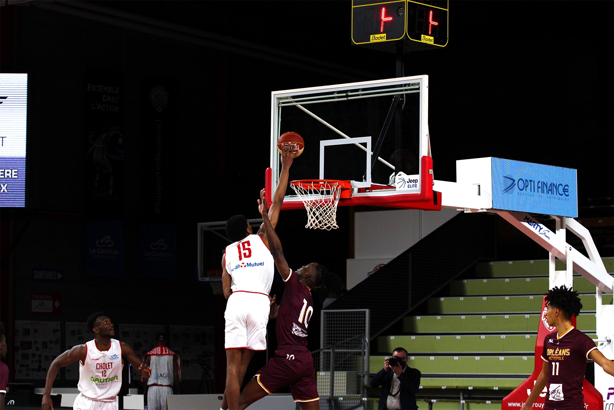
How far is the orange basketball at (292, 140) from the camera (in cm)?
1614.1
